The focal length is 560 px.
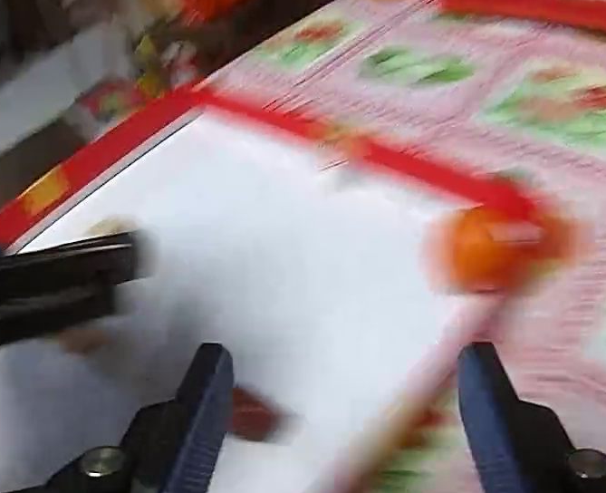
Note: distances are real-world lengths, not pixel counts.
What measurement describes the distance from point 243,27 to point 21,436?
4.181 ft

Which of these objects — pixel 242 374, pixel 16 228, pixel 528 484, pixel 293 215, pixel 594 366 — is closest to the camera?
pixel 528 484

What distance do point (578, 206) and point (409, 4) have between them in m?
0.279

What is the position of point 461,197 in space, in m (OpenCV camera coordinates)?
(0.069, -0.021, 0.237)

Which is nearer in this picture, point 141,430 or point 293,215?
point 141,430

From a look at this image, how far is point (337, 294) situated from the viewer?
0.744 ft

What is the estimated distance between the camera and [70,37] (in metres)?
3.181

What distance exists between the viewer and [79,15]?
349.2 cm

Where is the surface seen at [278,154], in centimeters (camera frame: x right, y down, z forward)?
(-1.4, -5.1, 30.7)

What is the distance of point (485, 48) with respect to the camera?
35.8 cm

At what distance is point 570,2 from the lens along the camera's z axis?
13.30 inches

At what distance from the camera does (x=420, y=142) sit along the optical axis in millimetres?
296

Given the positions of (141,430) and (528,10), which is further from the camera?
(528,10)

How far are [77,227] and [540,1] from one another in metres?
0.349

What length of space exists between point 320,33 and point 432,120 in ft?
0.519

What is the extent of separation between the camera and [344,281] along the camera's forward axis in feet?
0.756

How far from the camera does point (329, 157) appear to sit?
28.8 cm

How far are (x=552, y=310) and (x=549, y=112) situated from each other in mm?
142

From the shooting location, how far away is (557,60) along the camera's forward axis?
32.8 centimetres

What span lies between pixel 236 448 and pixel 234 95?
0.696 ft

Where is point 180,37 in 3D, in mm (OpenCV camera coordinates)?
(-327, -542, 1371)

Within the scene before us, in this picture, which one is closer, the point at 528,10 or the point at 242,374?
the point at 242,374

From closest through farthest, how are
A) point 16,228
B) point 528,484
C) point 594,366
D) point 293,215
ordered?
1. point 528,484
2. point 594,366
3. point 293,215
4. point 16,228
